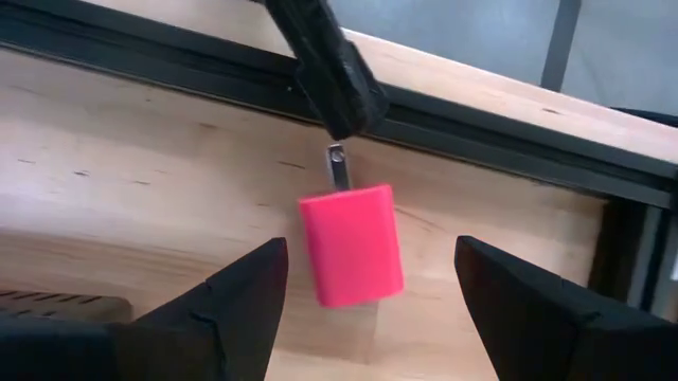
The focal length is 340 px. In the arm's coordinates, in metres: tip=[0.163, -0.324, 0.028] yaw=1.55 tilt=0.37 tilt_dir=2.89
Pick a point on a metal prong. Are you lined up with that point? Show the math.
Metal prong: at (338, 169)
Going straight down, the gripper lands at: (372, 243)
Gap right in the picture ≈ -0.012 m
Gap up in the picture ≈ 0.027 m
Picture right, in the arm's axes = (cos(yaw), sin(yaw)) = (cos(1.55), sin(1.55)) = (0.021, 1.000)
Picture up, in the arm's axes = (-sin(yaw), cos(yaw)) = (-1.000, 0.021)
Move = gap right · picture right + gap up · picture up = -0.012 · (0.021, 1.000) + 0.027 · (-1.000, 0.021) = (-0.027, -0.011) m
Target = tip + move = (0.163, -0.324) + (-0.027, -0.011) = (0.136, -0.335) m
Length of the move = √((-0.027)² + (-0.011)²) = 0.029 m
Lined up (within 0.02 m)? 0.029 ≥ 0.02, so no
